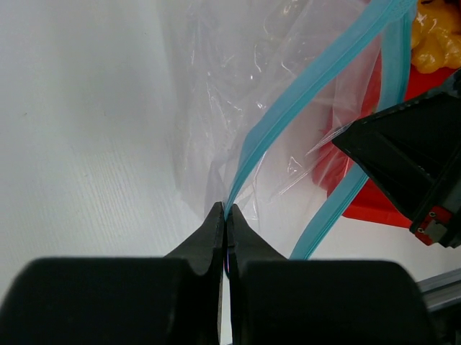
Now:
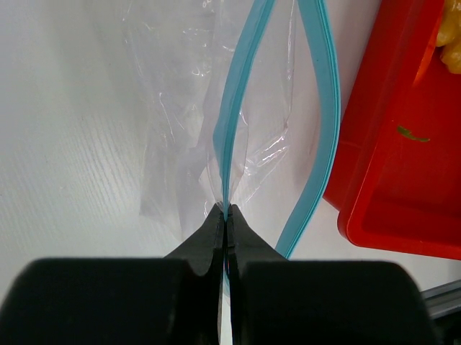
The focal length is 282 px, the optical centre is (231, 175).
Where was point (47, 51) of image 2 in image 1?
[79, 59]
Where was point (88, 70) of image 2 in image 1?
[112, 74]
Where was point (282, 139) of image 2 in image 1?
hidden
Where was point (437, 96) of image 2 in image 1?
[412, 94]
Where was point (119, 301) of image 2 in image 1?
on the gripper
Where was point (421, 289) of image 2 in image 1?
on the gripper
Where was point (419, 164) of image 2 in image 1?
hidden
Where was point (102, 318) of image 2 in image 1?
on the gripper
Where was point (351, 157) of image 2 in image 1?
hidden
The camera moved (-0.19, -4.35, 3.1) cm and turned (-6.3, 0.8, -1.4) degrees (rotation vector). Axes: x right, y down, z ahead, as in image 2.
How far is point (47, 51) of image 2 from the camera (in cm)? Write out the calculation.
Same point in image 1: (79, 59)
Lens distortion: small
Corrected for the turn = (79, 59) rotated by (6.3, -0.8, 1.4) degrees = (69, 16)
Parallax in y = 16 − 51 = -35 px
Pixels from centre = 16 − 175 = -159 px
Depth = (focal length × move down − pixels from centre × move ahead) / parallax = (282 × (-4.35) − (-159) × 3.1) / (-35) = (-1226.7 − (-492.9)) / (-35) = -733.8 / (-35) = 21.0 cm
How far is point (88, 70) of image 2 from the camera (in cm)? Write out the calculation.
Same point in image 1: (112, 74)
Lens distortion: small
Corrected for the turn = (112, 74) rotated by (6.3, -0.8, 1.4) degrees = (104, 34)
Parallax in y = 34 − 70 = -36 px
Pixels from centre = 34 − 175 = -141 px
Depth = (focal length × move down − pixels from centre × move ahead) / parallax = (282 × (-4.35) − (-141) × 3.1) / (-36) = (-1226.7 − (-437.1)) / (-36) = -789.6 / (-36) = 21.9 cm
